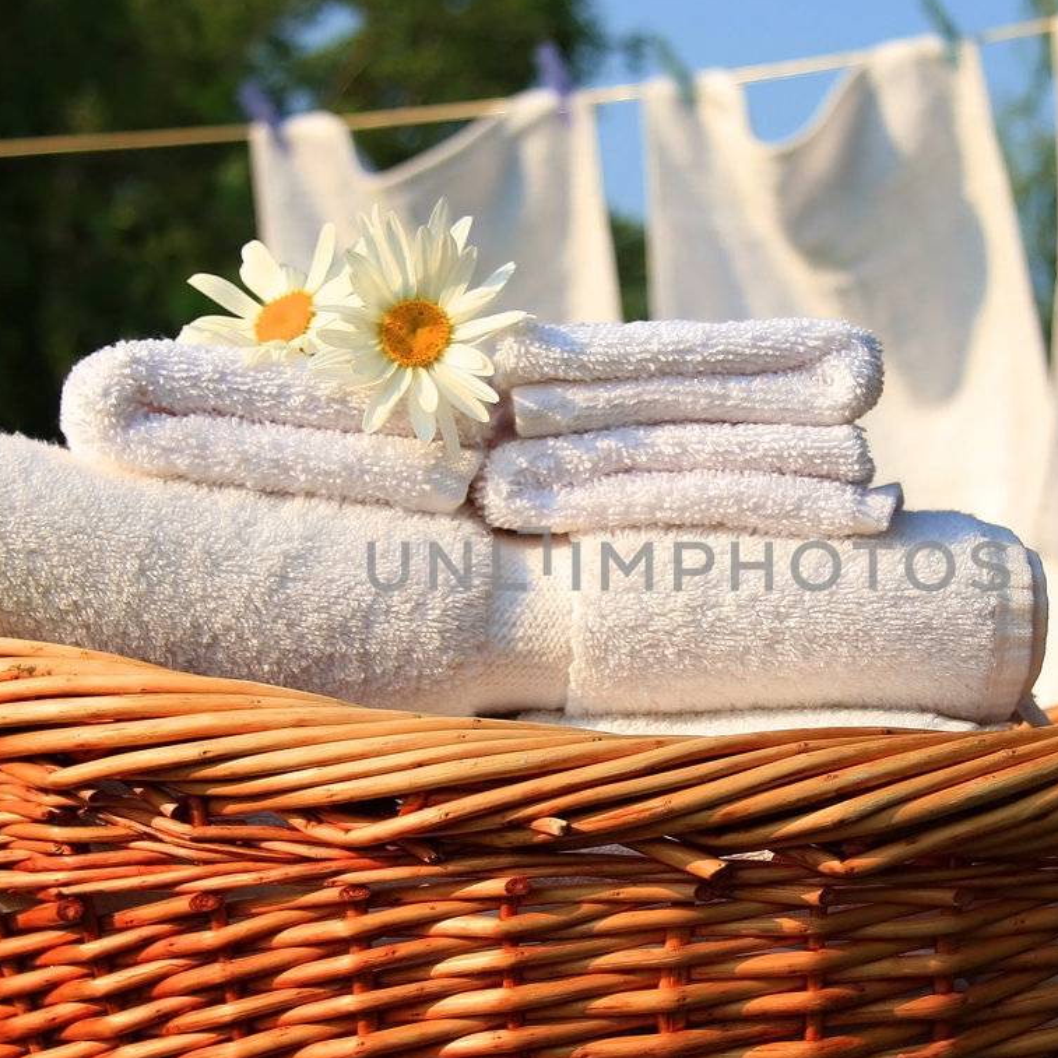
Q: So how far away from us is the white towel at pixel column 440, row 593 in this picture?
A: around 1.116m
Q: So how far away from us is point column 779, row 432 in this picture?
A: around 1.153m
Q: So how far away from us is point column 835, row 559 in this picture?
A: around 1.133m
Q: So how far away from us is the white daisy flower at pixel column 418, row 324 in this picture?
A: around 1.124m
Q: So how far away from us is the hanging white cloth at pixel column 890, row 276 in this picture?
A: around 2.204m
